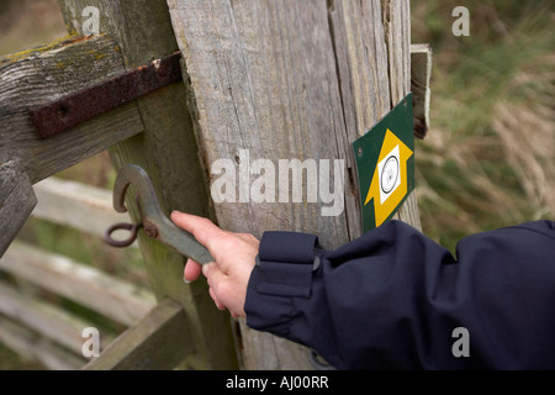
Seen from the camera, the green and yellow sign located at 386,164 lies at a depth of 74.1 cm.
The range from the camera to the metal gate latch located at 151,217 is 77.2 cm.
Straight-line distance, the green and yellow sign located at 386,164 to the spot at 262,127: 15.8 cm.
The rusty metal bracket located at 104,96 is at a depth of 68.6 cm.
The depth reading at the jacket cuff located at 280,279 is 68.4 cm.
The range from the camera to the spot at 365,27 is 65.4 cm.
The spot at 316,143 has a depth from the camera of 67.8 cm.
